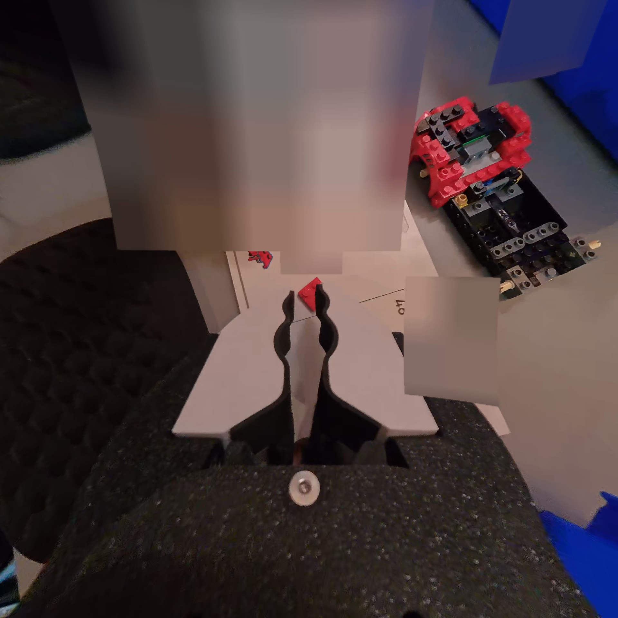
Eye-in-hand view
what depth is the red wedge plate at column 307, row 294 at
Answer:
0.163 metres.
Estimate the distance between the camera and the booklet at column 378, row 284.
Answer:
0.165 metres.
Distance of point column 340, row 535 from the lens?
Answer:
0.044 metres.
How much depth separates point column 51, row 569 from point column 563, row 171?
Answer:
0.136 metres.
